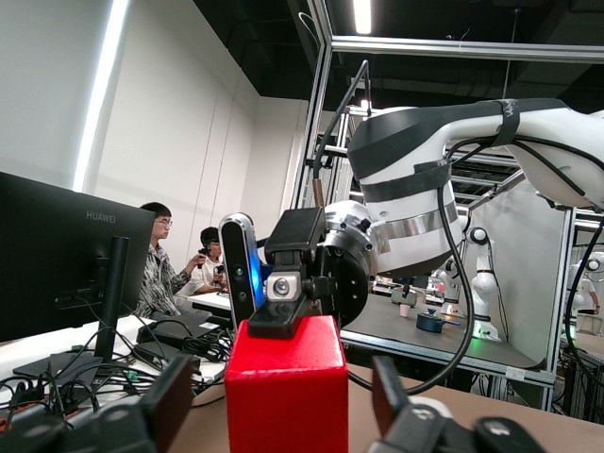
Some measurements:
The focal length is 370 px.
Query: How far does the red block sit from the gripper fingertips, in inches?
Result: 0.8 inches
